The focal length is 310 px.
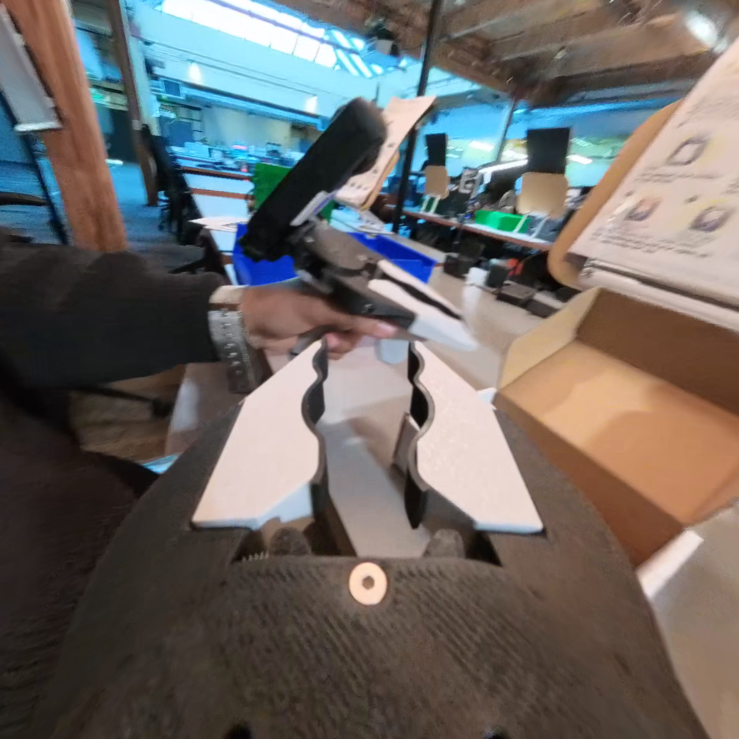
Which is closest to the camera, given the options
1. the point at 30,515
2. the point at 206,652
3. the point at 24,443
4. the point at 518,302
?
the point at 206,652

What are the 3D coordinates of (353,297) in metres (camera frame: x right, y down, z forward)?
(-0.011, -0.048, 0.206)

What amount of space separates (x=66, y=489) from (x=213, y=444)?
176 mm

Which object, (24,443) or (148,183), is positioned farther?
(148,183)

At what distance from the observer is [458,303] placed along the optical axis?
66.4 centimetres

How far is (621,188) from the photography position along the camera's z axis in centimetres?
38.5

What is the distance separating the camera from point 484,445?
8.0 cm

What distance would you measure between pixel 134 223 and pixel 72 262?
16.201 feet

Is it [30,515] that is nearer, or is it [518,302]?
[30,515]

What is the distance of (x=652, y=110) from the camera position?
4.942 meters

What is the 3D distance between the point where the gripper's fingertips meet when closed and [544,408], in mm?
189

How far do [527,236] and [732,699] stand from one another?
2.321 m

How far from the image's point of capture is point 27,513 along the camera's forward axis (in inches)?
5.97

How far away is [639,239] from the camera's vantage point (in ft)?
1.168

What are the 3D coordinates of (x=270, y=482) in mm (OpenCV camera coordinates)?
(-23, 26, 70)

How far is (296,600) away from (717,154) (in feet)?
1.764

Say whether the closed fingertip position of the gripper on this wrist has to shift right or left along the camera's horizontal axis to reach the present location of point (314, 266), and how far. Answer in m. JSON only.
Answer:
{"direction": "left", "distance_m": 0.038}

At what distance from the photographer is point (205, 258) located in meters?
1.146

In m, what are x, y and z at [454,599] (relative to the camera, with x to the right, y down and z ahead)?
(0.013, 0.036, 0.048)

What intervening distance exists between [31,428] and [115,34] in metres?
6.251

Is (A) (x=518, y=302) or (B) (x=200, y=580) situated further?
(A) (x=518, y=302)

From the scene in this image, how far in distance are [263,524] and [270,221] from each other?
20.0 centimetres

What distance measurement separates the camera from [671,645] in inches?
7.04

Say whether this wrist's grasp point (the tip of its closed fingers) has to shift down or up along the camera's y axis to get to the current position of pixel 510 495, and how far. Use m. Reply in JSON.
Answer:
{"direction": "down", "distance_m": 0.042}

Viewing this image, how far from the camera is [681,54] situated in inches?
176.94

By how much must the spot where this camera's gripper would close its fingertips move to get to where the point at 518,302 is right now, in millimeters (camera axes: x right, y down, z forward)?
(338, -138, 551)

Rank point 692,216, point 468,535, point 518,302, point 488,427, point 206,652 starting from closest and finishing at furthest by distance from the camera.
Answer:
point 206,652, point 468,535, point 488,427, point 692,216, point 518,302
